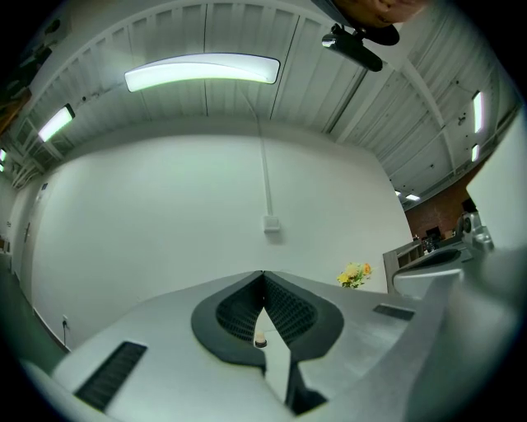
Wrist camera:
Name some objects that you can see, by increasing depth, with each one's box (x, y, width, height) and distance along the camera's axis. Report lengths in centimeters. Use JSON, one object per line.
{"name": "yellow flower bouquet", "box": [337, 263, 34, 25], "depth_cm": 42.3}
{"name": "white electrical box", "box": [264, 216, 16, 17], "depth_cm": 69.4}

